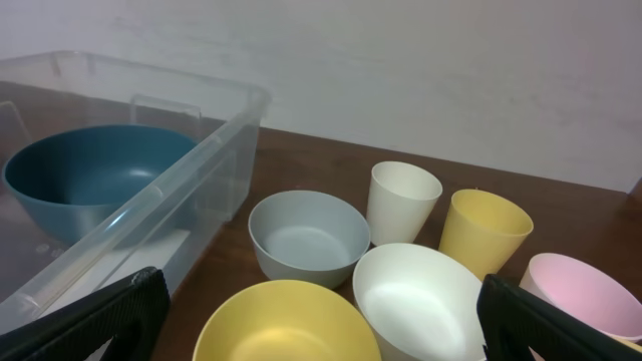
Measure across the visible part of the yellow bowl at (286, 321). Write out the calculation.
True span ≈ 10.8 cm
Edges: (209, 320), (364, 320)
Span in pixels = 364 - 209 = 155 px
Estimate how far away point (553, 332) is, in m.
0.065
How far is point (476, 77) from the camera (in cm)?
53.9
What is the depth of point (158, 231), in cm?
21.6
